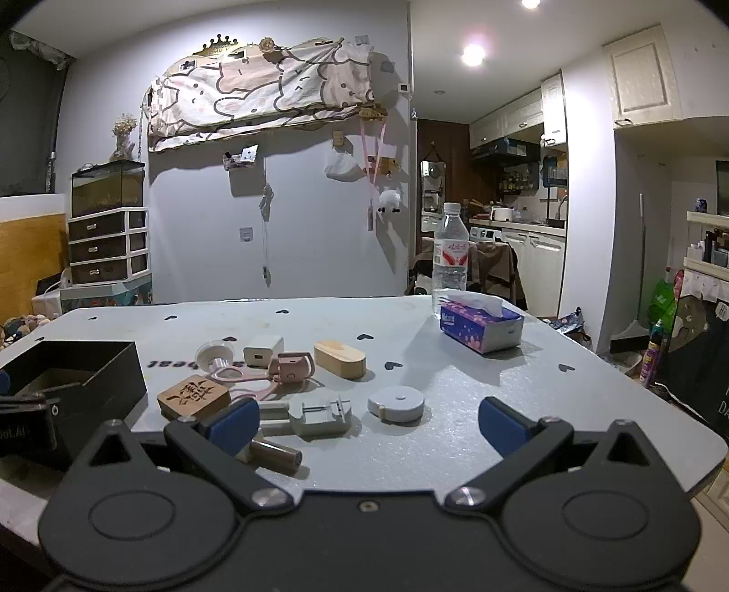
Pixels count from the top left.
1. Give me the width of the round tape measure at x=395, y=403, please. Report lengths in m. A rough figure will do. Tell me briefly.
About 0.06 m across.
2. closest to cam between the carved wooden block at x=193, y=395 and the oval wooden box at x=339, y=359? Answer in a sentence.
That would be the carved wooden block.
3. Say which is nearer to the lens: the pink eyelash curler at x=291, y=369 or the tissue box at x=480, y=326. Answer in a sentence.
The pink eyelash curler is nearer.
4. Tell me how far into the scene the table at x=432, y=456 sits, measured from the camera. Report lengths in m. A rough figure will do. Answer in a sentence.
It's 0.28 m away.
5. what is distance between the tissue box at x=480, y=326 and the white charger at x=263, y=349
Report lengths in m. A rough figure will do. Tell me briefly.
Somewhere around 0.31 m.
